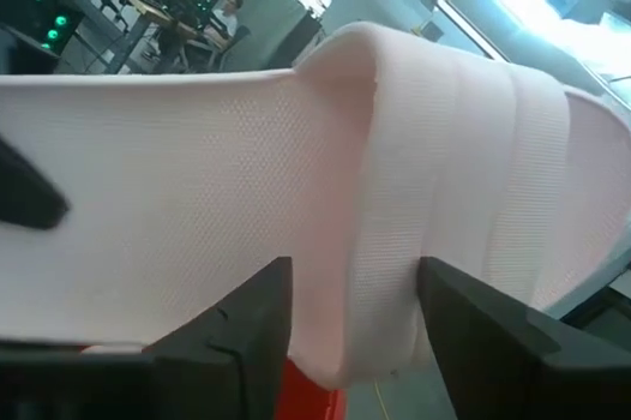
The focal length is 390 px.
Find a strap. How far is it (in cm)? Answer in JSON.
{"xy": [506, 156], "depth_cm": 11.2}
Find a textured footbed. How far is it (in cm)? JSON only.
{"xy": [136, 180], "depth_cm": 11.8}
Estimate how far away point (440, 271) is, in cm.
9.0
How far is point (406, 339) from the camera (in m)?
0.115
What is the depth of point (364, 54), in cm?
10.7
